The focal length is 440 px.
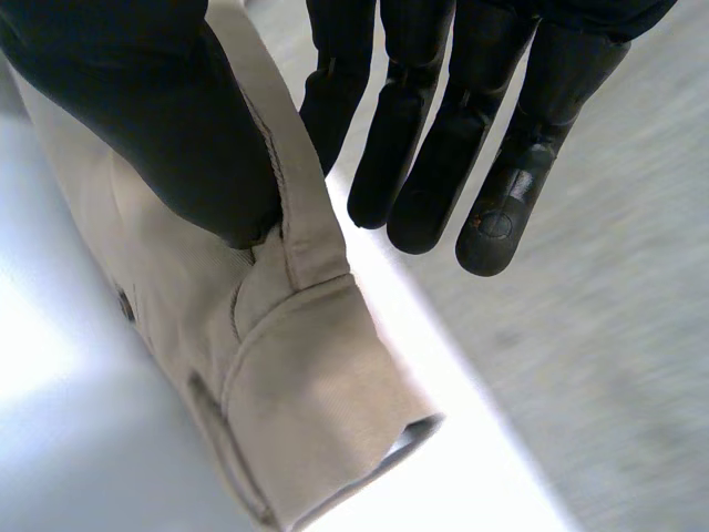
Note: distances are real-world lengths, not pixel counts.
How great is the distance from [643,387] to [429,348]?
0.837 ft

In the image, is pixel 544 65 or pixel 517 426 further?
pixel 517 426

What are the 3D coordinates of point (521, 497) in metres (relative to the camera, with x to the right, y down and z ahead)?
(0.196, 0.270, 0.498)

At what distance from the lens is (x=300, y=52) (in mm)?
782

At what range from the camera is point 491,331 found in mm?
609

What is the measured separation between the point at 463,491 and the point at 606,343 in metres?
0.269

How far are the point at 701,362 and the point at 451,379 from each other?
27.9cm

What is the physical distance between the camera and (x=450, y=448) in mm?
448

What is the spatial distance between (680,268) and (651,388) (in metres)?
0.145

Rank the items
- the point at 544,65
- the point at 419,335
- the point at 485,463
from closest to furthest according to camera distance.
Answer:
the point at 544,65 → the point at 485,463 → the point at 419,335

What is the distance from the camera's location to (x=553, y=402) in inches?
22.32

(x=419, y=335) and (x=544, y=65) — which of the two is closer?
(x=544, y=65)

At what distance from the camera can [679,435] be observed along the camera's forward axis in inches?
19.60

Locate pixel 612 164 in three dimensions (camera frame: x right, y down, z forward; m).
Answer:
(0.322, -0.121, 0.533)

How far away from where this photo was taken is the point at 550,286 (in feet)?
1.870

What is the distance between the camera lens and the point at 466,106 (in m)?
0.125

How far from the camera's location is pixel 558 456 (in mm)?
563

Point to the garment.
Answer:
[289, 378]
